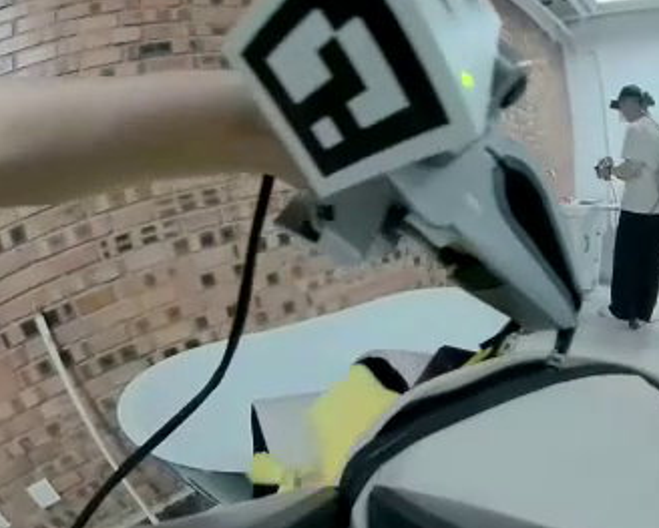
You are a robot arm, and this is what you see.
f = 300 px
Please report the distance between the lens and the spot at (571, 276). About 0.145 meters.
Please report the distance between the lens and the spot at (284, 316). About 1.083 meters.
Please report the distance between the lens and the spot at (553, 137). About 2.234 meters.
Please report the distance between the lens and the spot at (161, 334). About 0.854 meters.
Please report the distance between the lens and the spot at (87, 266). About 0.741 meters.
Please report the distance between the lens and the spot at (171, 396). About 0.650 meters.
